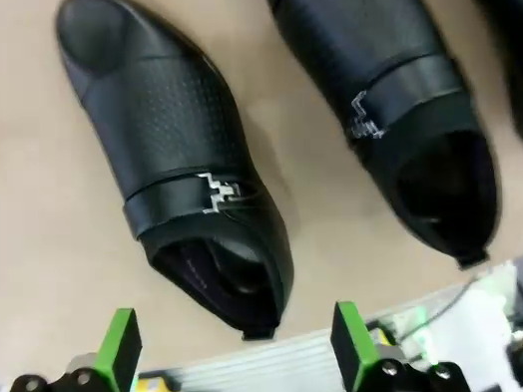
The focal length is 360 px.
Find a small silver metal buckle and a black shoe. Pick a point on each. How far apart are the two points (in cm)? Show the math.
Small silver metal buckle: at (227, 193), depth ~ 21.4 cm
Black shoe: at (205, 219), depth ~ 20.6 cm
Difference across the image ~ 2.0 cm
Depth difference = 21.4 - 20.6 = 0.8 cm
Straight-line distance = sqrt(difference across the image**2 + depth difference**2) = sqrt(2.0**2 + 0.8**2) = 2.2 cm
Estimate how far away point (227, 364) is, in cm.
72.4
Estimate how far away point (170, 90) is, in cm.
21.1
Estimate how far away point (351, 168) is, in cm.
27.7
